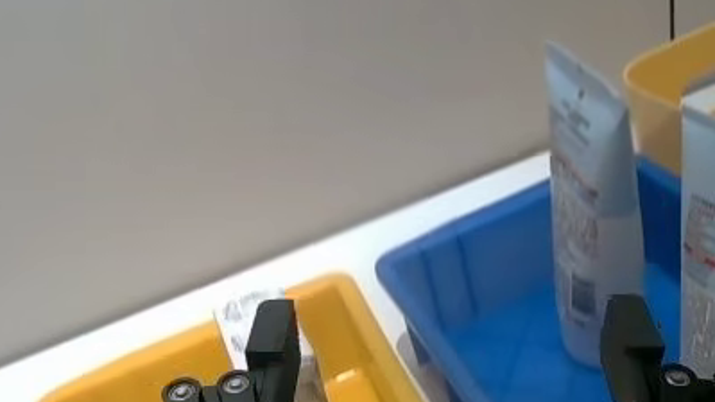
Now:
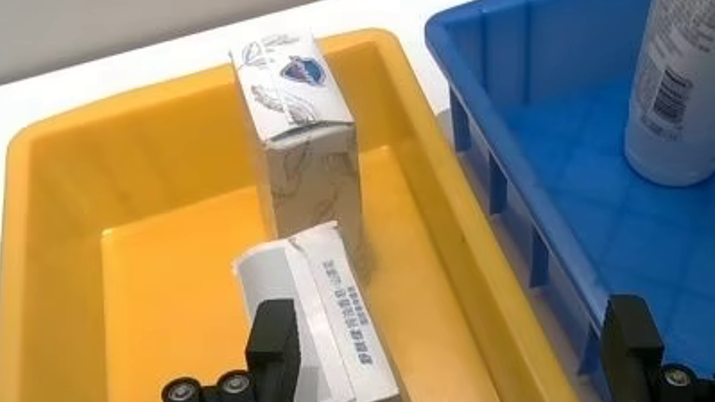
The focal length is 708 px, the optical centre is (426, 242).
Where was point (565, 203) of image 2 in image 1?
[518, 398]
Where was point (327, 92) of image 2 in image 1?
hidden
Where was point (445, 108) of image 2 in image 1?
[402, 332]
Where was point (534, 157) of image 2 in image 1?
[488, 360]
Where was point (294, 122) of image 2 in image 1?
hidden
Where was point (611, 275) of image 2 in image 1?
out of view
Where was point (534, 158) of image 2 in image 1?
[488, 362]
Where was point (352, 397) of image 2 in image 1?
out of view
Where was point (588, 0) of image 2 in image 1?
[509, 226]
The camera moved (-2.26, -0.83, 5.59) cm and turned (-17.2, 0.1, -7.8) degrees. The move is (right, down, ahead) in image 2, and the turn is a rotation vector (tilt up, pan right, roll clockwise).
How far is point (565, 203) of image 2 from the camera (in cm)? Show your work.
Match in image 1: (518, 398)
Lens distortion: small
Corrected for the turn = (518, 398) rotated by (17.2, -0.1, 7.8) degrees = (507, 194)
Shift in x = 507 - 565 = -58 px
Pixels from centre = 507 - 426 = 81 px
Depth = (focal length * move right - pixels from centre * move ahead) / shift = (708 * (-2.26) - 81 * 5.59) / (-58) = (-1600.08 - 452.79) / (-58) = -2052.87 / (-58) = 35.4 cm
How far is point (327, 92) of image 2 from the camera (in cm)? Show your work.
Match in image 1: hidden, so can't triangulate
Depth: about 26.1 cm
